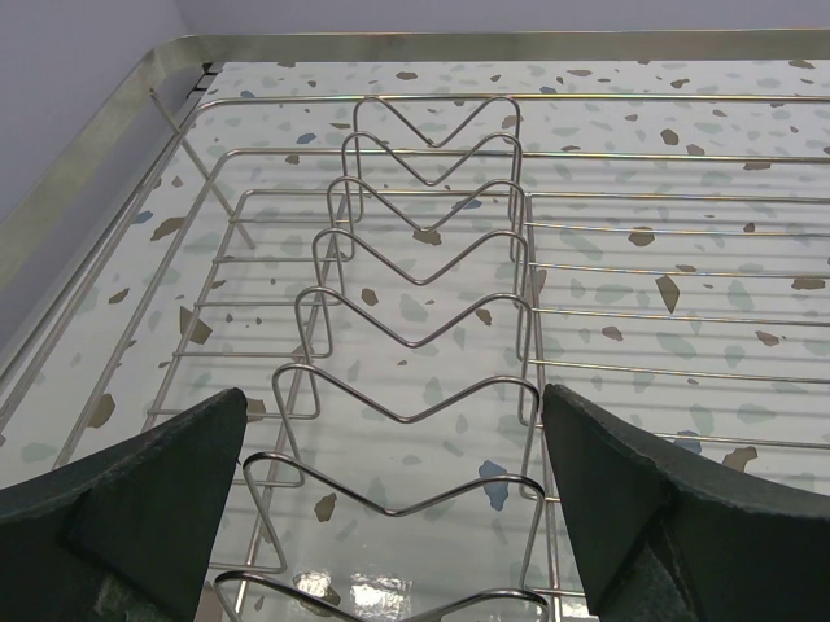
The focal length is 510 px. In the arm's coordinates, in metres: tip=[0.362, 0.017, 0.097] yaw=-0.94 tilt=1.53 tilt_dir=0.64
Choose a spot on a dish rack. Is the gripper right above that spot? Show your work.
Dish rack: pixel (365, 214)
Going straight down, the gripper lands at: (417, 502)
Offset right in the picture ≈ -0.035 m
Offset up in the picture ≈ 0.185 m
Picture right, in the arm's axes = (cos(yaw), sin(yaw)) = (cos(-0.94), sin(-0.94)) = (0.590, -0.808)
Picture up, in the arm's axes = (-sin(yaw), cos(yaw)) = (0.808, 0.590)
Move = offset right × picture right + offset up × picture up = -0.035 × (0.590, -0.808) + 0.185 × (0.808, 0.590) = (0.129, 0.137) m
Target = tip + move = (0.362, 0.017) + (0.129, 0.137) = (0.491, 0.154) m
Length of the move = √(0.129² + 0.137²) = 0.188 m
Lined up (within 0.02 m)? 0.188 ≥ 0.02, so no
